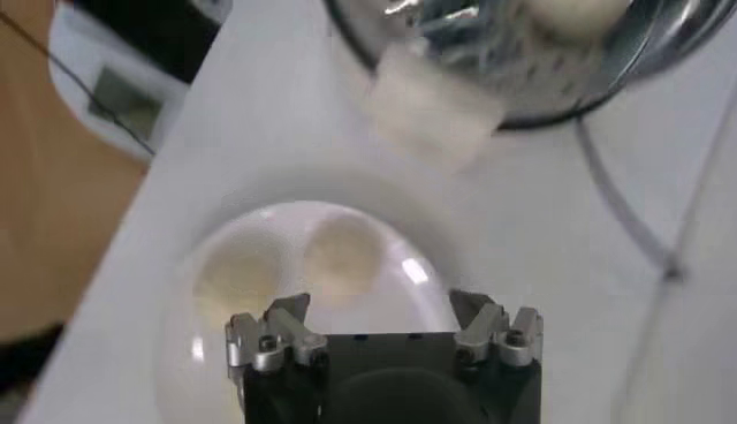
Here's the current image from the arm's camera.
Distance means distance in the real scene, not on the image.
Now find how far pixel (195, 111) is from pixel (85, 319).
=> around 9.9 inches
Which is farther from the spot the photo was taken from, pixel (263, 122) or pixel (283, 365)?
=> pixel (263, 122)
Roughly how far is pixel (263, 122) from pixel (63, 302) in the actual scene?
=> around 44.0 inches
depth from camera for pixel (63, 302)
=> around 44.2 inches
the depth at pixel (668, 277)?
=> around 17.6 inches
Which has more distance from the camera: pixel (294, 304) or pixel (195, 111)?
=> pixel (195, 111)
